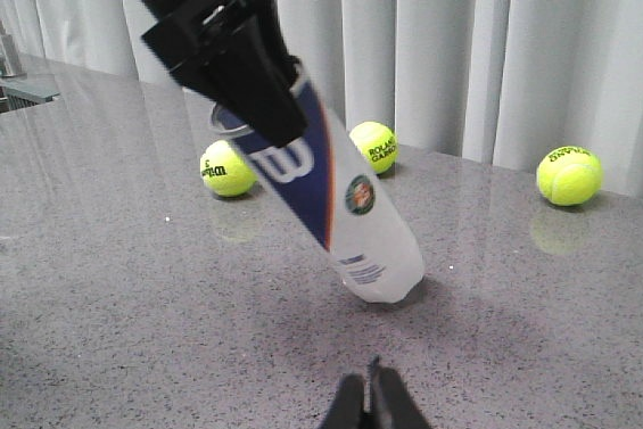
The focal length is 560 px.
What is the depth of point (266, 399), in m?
0.397
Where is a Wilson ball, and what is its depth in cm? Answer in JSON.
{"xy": [570, 171], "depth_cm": 60.9}
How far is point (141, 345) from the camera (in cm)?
45.2
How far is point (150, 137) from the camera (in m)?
0.894
